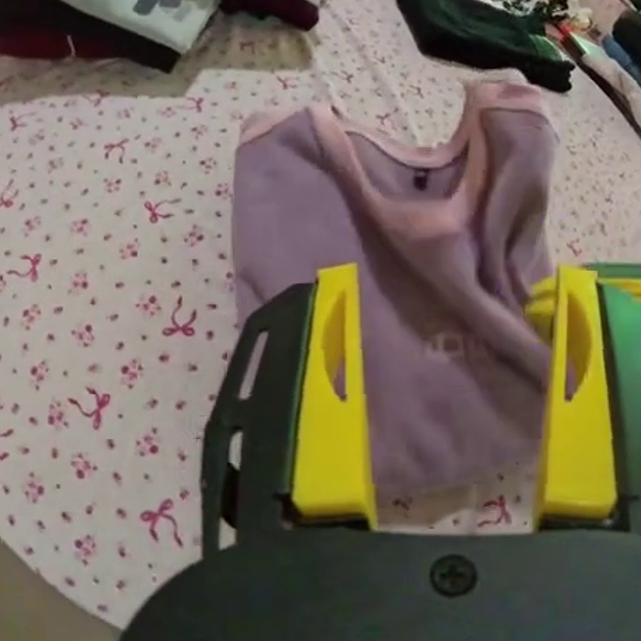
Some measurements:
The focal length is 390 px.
What's the straight distance from pixel <610, 117> over to pixel <348, 537>, in metres?
Answer:
0.992 meters
Which object, pixel <500, 484> or pixel <501, 35>, has more distance to the camera?
Answer:
pixel <501, 35>
Hey, which is nearer the camera, pixel <152, 327> or pixel <348, 537>?
Answer:
pixel <348, 537>
Checking: how far is pixel <610, 117> from my camera right now, in metres?
Answer:
0.642 meters
How far is it from pixel <501, 35> over to pixel <500, 484>, in metres?
Answer:
0.759 meters
Which is the more distant of pixel <213, 7> and pixel <205, 365>?
Answer:
pixel <213, 7>
